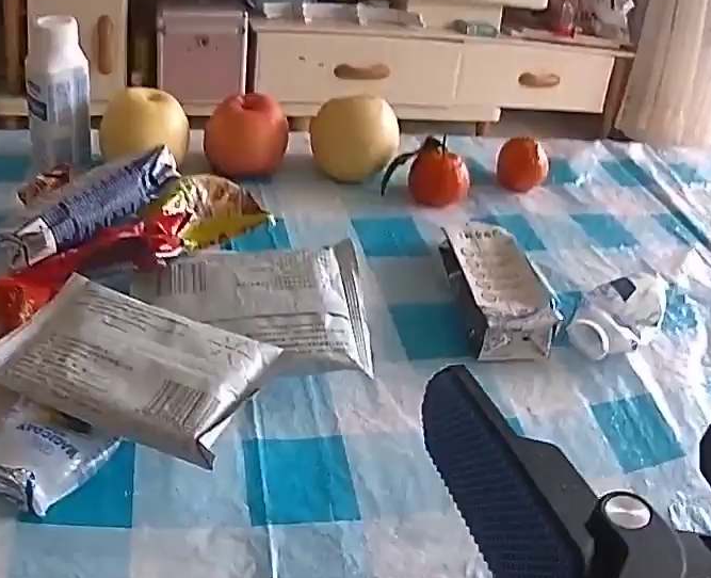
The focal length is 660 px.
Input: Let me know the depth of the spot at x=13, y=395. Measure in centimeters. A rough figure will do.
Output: Approximately 33cm.
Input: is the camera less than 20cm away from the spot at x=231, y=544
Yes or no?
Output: no
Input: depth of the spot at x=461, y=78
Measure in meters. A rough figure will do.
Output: The spot at x=461, y=78 sits about 1.70m away.
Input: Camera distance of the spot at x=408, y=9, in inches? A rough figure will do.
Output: Roughly 63in.
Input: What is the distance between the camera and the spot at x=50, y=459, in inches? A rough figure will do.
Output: Its depth is about 11in.
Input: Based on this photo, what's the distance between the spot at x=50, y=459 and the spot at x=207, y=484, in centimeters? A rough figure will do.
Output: It comes to 8cm.
